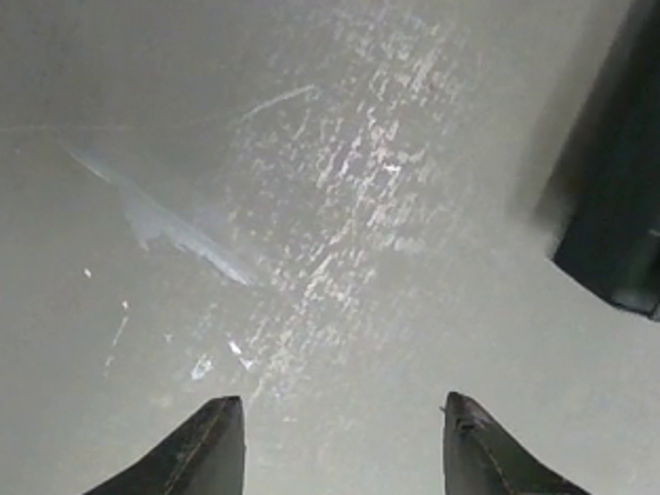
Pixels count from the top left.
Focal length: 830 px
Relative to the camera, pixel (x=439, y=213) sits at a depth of twenty-two centimetres.
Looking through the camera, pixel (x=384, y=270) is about twenty-two centimetres away.
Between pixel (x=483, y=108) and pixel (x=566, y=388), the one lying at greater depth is pixel (x=566, y=388).
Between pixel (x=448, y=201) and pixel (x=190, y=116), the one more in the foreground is pixel (x=190, y=116).
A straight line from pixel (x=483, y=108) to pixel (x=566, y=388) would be ten centimetres long.
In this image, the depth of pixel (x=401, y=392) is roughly twenty-four centimetres.
